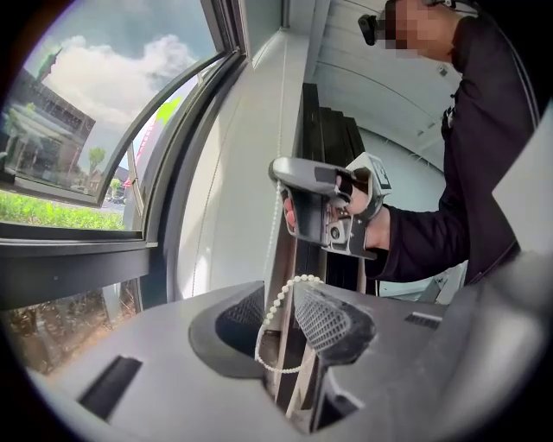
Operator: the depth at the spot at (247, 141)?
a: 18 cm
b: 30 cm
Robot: b
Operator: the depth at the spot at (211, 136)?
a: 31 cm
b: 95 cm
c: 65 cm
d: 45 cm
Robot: a
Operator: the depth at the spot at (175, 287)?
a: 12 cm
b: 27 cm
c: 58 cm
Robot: b
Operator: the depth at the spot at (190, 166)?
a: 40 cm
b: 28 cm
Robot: b
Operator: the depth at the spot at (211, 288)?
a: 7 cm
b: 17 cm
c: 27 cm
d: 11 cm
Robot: c
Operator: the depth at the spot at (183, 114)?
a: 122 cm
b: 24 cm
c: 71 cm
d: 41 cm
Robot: b
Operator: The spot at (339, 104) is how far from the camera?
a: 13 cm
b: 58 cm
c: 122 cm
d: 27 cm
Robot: c
